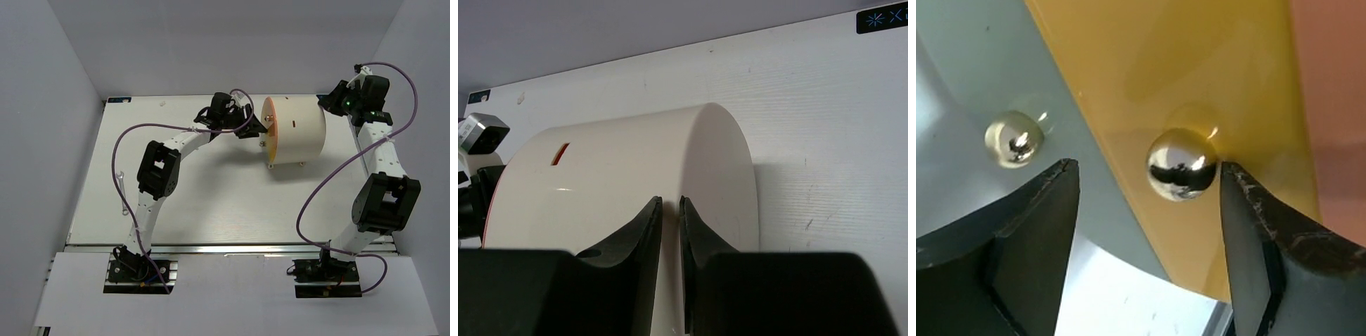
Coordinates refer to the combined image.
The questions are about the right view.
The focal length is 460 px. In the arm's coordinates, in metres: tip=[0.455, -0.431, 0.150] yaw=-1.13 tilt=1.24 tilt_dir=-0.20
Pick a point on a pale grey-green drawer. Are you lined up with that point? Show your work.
Pale grey-green drawer: at (976, 44)
Where the gripper would land if it went straight down: (1148, 169)
Error right in the image ≈ -0.018 m
Error up in the image ≈ 0.043 m
Image right, in the arm's axes = (cos(yaw), sin(yaw)) = (cos(-1.13), sin(-1.13)) = (0.427, -0.904)
Image up, in the arm's axes = (-sin(yaw), cos(yaw)) = (0.904, 0.427)
Move = error right × image right + error up × image up = -0.018 × (0.427, -0.904) + 0.043 × (0.904, 0.427) = (0.031, 0.035) m
Target = tip + move = (0.455, -0.431) + (0.031, 0.035) = (0.486, -0.396) m
Distance to move = √(0.031² + 0.035²) = 0.047 m
Lined up (within 0.02 m)? 0.047 ≥ 0.02, so no
